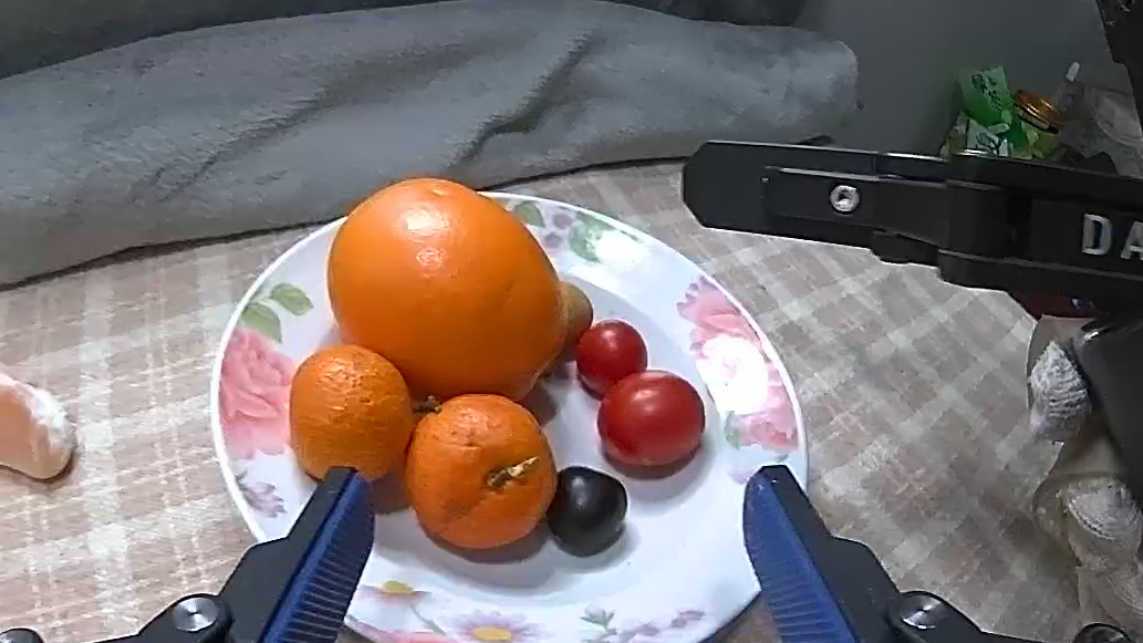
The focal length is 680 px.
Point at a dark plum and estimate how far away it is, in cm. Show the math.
Position in the image: (585, 510)
Edge pixels: (575, 557), (601, 471)
Size in the image = √((601 - 575)² + (557 - 471)²) = 90 px
Real size ≈ 2.6 cm
Distance from the camera = focal length × real size / size in the image = 680 × 2.6 / 90 = 19.6 cm
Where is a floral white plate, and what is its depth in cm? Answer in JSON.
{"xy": [727, 383], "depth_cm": 22.7}
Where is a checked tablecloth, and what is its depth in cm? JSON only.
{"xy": [882, 361], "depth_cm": 28.9}
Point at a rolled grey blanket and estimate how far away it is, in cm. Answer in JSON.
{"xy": [262, 128], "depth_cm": 25.5}
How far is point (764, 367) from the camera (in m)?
0.225
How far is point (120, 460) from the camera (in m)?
0.179
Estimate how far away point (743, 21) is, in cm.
41.3
